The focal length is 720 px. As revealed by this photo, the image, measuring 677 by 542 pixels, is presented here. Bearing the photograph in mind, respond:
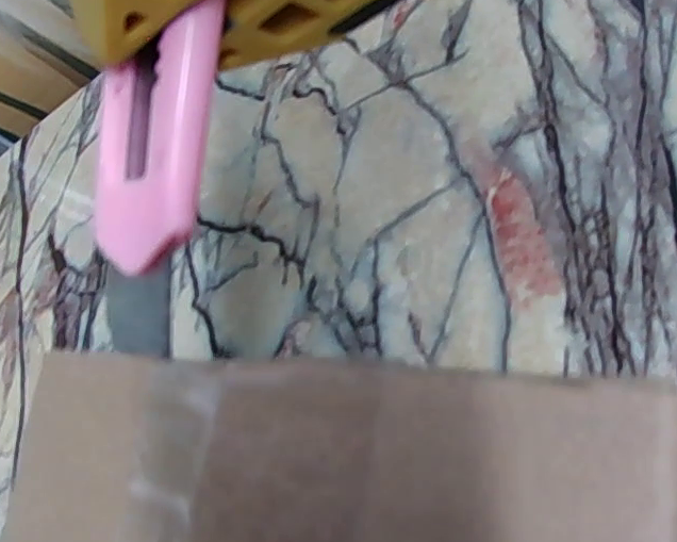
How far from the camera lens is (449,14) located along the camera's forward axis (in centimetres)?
36.0

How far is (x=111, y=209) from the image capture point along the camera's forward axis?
129mm

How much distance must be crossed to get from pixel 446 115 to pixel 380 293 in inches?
3.66

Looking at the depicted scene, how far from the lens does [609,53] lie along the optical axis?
0.295 meters

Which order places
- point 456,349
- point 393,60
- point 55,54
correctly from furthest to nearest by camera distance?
point 55,54 > point 393,60 > point 456,349

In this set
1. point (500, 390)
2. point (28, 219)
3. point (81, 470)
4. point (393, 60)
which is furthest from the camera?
point (28, 219)

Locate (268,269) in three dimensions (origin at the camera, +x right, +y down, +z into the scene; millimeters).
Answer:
(-35, -1, 356)

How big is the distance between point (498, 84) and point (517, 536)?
27.8 centimetres

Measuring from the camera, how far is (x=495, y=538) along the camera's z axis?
8.0cm

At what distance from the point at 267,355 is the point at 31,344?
0.224m

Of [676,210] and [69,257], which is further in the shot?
[69,257]

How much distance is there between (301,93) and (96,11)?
29.3 centimetres

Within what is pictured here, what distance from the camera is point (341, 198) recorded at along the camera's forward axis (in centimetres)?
34.8

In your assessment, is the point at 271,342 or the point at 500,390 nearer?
the point at 500,390

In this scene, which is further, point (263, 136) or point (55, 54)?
point (55, 54)

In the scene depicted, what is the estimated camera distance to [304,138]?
1.251 ft

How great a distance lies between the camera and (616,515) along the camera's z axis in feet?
0.245

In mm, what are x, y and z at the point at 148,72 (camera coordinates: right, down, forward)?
(-36, -38, 129)

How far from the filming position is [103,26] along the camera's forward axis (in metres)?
0.113

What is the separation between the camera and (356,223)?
0.337 meters

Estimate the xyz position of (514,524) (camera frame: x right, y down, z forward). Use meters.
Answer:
(0.021, 0.030, 0.080)

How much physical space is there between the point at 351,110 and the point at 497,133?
0.295 feet
